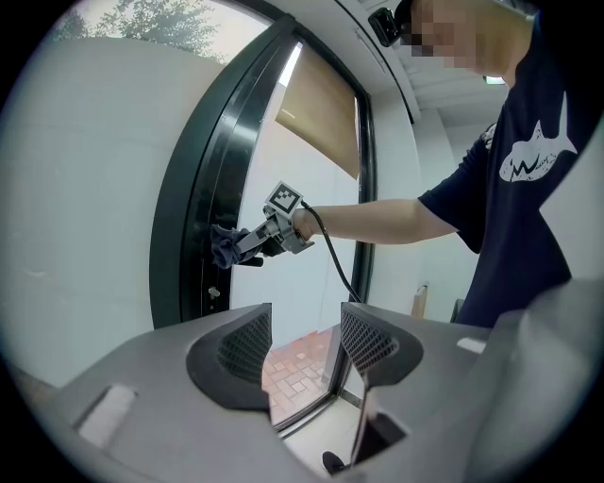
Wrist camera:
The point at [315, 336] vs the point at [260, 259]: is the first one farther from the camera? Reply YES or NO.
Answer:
YES
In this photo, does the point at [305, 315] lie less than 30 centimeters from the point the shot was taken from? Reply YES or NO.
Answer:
NO
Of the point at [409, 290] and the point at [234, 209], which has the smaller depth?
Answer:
The point at [234, 209]
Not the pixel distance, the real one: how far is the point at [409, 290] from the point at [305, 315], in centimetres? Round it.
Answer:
Around 63 centimeters
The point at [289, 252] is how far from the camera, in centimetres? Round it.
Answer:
Around 49 centimeters
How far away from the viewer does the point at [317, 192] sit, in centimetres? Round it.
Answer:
Around 57 centimeters
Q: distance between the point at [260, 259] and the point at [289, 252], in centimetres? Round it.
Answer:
Around 15 centimeters
